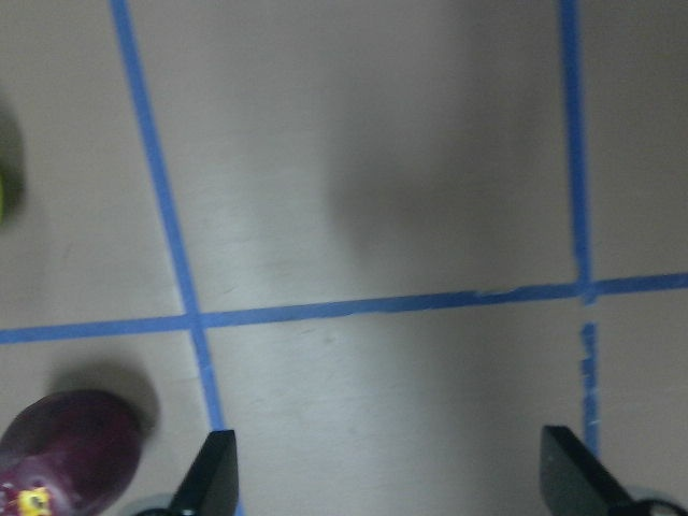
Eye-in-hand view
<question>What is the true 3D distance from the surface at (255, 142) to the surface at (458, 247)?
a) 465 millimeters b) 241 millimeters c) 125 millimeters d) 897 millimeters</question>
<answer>c)</answer>
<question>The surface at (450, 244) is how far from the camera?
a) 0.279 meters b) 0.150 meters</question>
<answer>a)</answer>
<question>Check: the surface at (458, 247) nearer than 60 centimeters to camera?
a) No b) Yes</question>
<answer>b)</answer>
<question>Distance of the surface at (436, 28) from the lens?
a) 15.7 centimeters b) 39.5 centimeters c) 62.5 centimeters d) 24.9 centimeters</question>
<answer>d)</answer>
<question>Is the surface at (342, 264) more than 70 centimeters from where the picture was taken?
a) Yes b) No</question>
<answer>b)</answer>
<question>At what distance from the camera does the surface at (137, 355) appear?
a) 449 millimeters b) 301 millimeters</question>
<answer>b)</answer>
